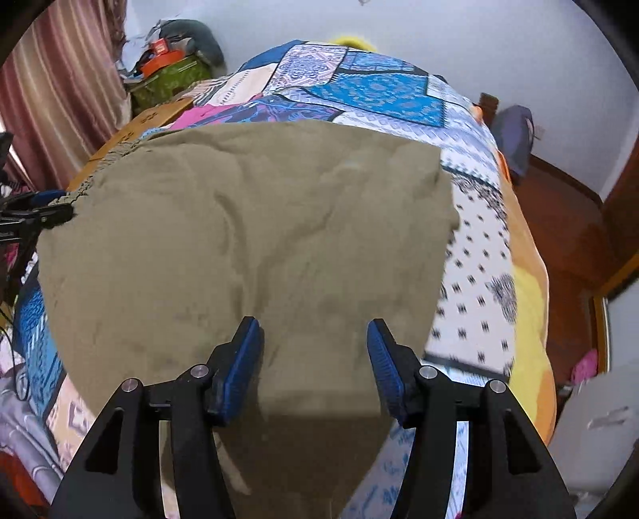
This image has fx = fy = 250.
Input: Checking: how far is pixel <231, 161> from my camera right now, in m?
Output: 0.199 m
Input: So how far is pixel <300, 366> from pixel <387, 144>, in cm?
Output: 21.9 cm
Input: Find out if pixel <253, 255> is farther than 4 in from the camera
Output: Yes
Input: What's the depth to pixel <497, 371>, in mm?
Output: 121 mm
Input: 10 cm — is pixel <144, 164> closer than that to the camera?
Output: No
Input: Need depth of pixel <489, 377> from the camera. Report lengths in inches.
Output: 4.7 in
